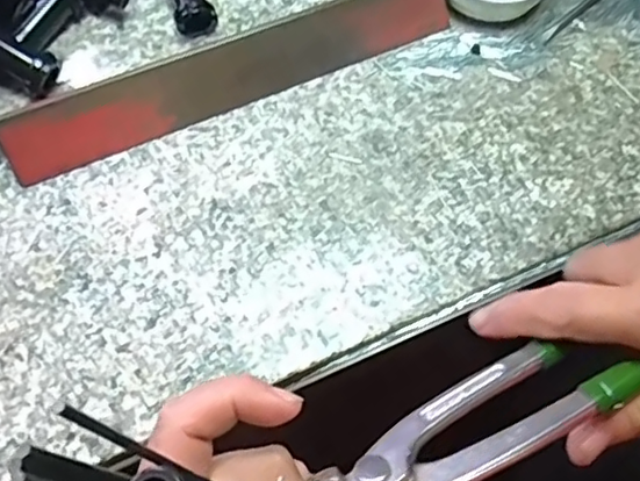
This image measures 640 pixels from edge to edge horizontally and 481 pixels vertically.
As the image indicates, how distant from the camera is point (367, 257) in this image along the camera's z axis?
349mm

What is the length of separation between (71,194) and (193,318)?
9.7 centimetres

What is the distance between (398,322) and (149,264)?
0.128 metres

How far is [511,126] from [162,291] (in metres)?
0.214

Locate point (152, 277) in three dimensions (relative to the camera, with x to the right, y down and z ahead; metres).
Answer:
(-0.082, 0.018, 0.345)

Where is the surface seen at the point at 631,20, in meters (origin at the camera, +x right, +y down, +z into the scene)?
(0.198, -0.140, 0.424)

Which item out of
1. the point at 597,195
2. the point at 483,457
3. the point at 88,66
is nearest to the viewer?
the point at 483,457

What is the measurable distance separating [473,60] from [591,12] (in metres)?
0.092

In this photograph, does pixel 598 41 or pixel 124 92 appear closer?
pixel 124 92

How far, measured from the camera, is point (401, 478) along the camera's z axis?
0.220m

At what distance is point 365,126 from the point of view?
1.270 feet

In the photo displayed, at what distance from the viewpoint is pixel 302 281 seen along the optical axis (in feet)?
1.126

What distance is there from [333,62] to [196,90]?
79mm

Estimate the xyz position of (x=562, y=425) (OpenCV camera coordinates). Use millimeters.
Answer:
(83, 63, 229)

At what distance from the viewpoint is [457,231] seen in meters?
0.356

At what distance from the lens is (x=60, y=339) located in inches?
13.03

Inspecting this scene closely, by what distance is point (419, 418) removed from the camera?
0.782 feet

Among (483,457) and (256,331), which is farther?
(256,331)

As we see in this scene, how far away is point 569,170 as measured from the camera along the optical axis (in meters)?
0.375

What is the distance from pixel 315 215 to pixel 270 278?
4.2cm

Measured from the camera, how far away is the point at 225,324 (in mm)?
334

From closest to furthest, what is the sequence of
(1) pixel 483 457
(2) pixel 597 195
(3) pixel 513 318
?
(1) pixel 483 457
(3) pixel 513 318
(2) pixel 597 195
